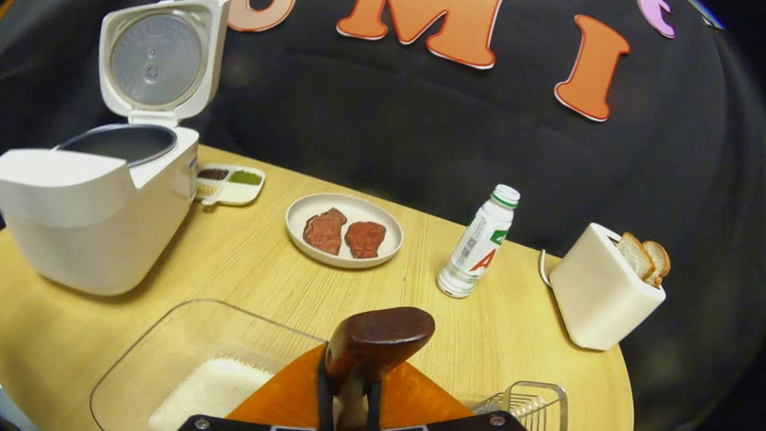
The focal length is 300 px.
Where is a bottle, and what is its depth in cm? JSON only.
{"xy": [480, 242], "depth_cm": 36.4}
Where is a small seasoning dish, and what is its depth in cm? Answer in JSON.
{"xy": [230, 185], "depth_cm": 55.6}
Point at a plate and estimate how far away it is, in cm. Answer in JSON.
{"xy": [317, 203], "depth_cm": 55.3}
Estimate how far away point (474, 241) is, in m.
0.371
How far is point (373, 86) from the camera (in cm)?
61.4
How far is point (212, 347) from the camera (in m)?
0.239
